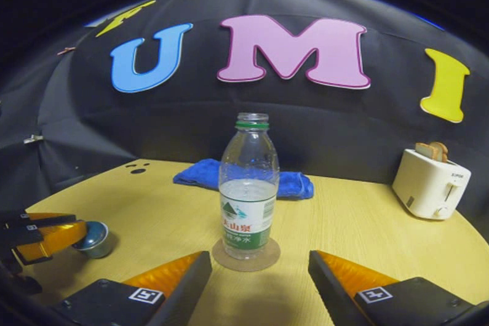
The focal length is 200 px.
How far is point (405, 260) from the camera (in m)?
0.207
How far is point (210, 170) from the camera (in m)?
0.457
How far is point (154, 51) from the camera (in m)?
0.362
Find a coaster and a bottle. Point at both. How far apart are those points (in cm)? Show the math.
Coaster: pixel (249, 265), depth ≈ 21.7 cm
Bottle: pixel (249, 173), depth ≈ 17.5 cm
Offset across the image ≈ 12.1 cm
Depth offset = 21.7 - 17.5 = 4.2 cm
Total distance = √(offset across the image² + depth offset²) = √(12.1² + 4.2²) = 12.8 cm
